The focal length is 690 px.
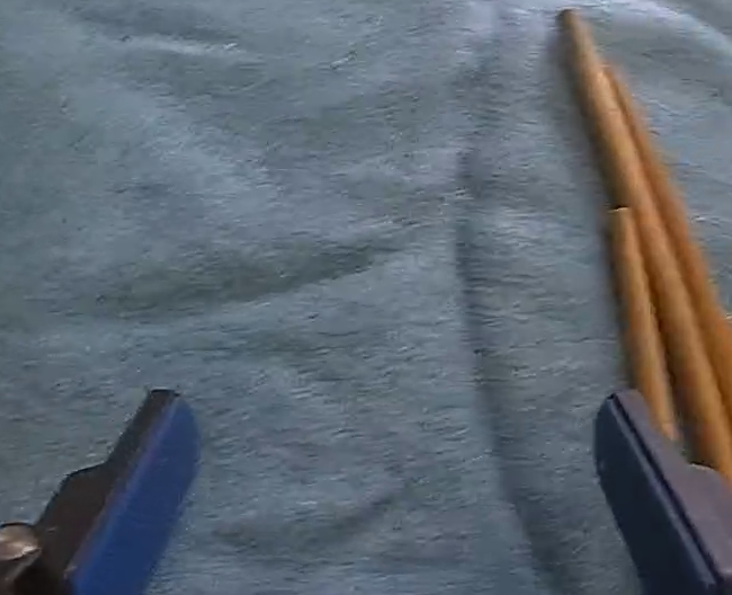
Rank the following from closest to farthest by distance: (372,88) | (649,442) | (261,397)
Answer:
(649,442), (261,397), (372,88)

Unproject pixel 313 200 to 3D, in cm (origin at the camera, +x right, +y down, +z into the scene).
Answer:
(-1.1, -2.1, 14.6)

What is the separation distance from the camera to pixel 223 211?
0.465ft

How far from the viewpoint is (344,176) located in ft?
0.49

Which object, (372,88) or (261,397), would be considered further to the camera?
(372,88)

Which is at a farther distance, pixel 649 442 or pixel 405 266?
pixel 405 266

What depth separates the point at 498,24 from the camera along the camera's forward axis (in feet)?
0.55

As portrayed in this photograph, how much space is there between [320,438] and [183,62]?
0.09 m

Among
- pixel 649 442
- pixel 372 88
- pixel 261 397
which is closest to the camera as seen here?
pixel 649 442

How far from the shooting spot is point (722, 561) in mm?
72

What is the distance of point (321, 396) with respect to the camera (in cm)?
13.2

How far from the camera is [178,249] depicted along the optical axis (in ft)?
0.45

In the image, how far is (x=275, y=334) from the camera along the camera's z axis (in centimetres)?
13.5

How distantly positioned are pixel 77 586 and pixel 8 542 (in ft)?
0.04

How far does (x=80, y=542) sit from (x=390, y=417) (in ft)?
0.23

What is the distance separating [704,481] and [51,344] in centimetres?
11.8

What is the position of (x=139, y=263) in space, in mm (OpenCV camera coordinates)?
(-46, -6, 136)

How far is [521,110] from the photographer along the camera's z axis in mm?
160

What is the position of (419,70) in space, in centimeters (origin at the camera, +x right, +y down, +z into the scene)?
(1.3, -5.5, 16.1)

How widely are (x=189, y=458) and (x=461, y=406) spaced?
54 mm

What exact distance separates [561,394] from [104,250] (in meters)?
0.10

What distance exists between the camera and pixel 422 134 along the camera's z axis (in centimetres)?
15.4
